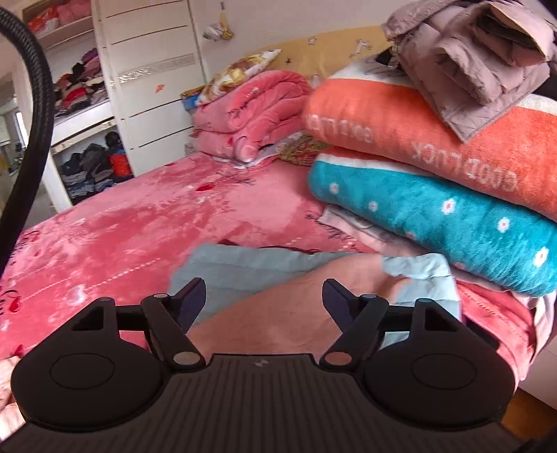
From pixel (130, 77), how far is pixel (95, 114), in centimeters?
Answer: 41.5 cm
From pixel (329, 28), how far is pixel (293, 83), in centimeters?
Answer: 37.7 cm
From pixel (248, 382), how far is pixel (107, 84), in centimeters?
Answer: 226.8 cm
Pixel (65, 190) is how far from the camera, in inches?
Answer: 66.1 in
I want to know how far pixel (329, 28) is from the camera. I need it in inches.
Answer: 35.0 in
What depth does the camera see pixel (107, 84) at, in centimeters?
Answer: 157.7 cm
